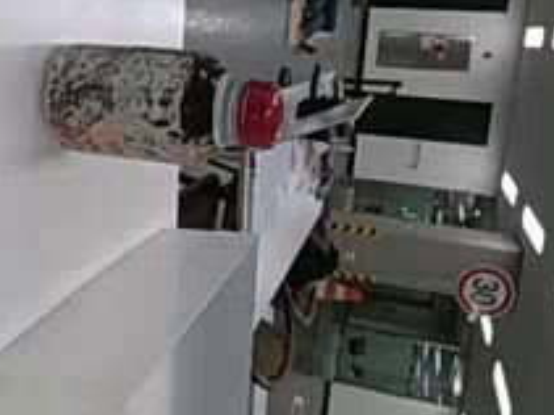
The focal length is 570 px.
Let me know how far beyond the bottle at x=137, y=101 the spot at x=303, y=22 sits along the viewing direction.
4.84 m.
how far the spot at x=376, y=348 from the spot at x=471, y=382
2.18 m.
